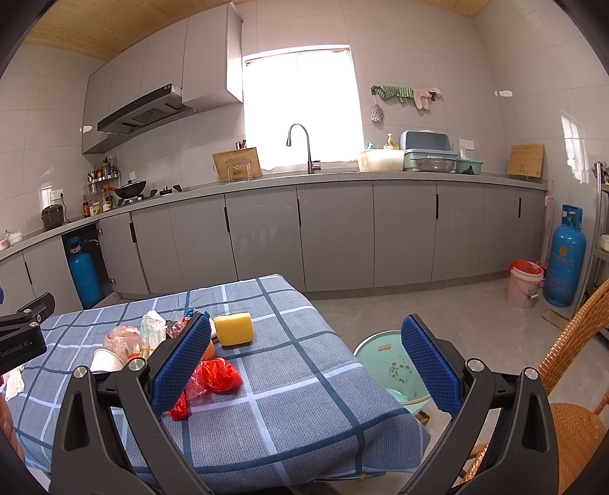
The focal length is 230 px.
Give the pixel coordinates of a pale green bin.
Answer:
(385, 360)

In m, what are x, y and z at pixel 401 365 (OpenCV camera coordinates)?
(0.264, 0.315, 0.547)

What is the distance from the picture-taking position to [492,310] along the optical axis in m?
1.06

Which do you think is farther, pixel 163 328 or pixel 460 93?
pixel 460 93

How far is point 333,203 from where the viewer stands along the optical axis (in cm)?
127.8

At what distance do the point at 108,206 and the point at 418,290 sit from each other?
2606 mm

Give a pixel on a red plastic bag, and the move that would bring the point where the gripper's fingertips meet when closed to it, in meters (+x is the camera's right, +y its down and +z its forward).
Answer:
(219, 375), offset (-0.121, 0.139, 0.151)

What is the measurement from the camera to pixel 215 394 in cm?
28.2

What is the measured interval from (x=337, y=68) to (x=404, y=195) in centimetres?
125.2

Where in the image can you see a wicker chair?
(576, 433)

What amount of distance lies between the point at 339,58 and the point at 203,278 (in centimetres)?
203.6

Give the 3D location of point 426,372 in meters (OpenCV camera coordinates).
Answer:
(0.051, 0.052, 0.079)

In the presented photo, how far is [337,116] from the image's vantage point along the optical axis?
1.63 metres

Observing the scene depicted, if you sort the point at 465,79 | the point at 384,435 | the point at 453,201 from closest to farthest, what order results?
the point at 384,435
the point at 453,201
the point at 465,79

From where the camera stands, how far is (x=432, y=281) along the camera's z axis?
54.72 inches

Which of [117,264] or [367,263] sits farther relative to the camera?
[117,264]

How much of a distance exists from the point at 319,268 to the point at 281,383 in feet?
3.63

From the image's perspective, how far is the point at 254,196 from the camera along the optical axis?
1290 mm

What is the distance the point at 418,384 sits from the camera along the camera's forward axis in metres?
0.49

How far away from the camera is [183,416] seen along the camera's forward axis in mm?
227
